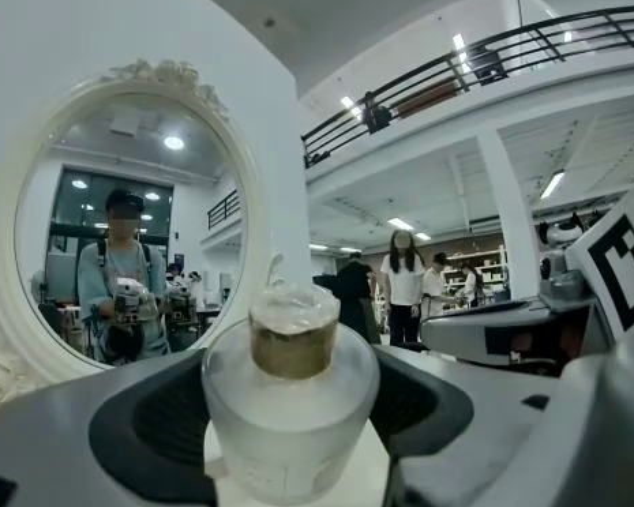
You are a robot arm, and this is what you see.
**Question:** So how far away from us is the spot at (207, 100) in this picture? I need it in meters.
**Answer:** About 0.371 m from the camera.

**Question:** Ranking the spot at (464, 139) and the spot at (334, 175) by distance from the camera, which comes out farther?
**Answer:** I think the spot at (334, 175).

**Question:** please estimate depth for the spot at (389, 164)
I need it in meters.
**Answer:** Somewhere near 2.415 m.

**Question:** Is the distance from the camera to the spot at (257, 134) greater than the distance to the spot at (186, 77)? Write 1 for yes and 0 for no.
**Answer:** 1

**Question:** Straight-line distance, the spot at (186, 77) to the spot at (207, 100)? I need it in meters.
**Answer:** Best guess: 0.076 m.

